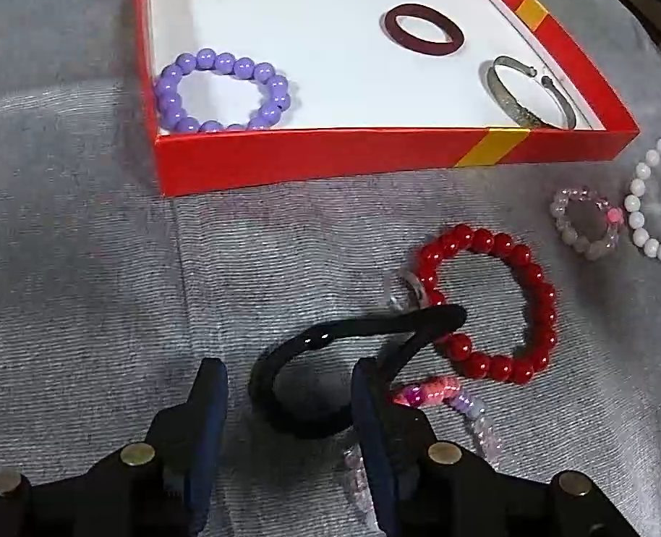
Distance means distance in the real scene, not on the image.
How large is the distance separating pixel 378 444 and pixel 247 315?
6.4 centimetres

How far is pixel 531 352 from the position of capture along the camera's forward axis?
151 mm

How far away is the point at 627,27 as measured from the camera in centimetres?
42.0

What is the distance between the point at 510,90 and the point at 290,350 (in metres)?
0.196

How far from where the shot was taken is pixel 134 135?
0.159 meters

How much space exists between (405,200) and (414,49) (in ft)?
0.334

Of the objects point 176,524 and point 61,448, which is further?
point 61,448

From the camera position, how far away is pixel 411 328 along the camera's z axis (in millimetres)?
143

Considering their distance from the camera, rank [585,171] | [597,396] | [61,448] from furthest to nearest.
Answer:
[585,171] → [597,396] → [61,448]

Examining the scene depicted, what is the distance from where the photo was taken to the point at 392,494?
0.076m

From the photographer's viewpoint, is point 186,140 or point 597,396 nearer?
point 186,140

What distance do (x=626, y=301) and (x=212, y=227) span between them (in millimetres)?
190

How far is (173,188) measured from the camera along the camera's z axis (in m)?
0.144

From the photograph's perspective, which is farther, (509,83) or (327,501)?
(509,83)

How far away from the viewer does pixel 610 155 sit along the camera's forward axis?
0.225 m

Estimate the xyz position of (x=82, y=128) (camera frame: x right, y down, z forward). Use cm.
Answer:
(-10.1, -5.8, 15.5)

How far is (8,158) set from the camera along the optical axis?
0.139 metres

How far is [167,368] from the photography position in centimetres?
12.2

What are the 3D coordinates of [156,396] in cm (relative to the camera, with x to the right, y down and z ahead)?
(-5.0, 3.8, 11.8)

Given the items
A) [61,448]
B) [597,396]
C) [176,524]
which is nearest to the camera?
[176,524]

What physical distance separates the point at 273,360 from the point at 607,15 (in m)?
0.591

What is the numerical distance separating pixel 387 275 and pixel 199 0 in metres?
0.182

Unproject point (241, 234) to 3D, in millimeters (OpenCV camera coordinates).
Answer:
(-30, -11, 148)
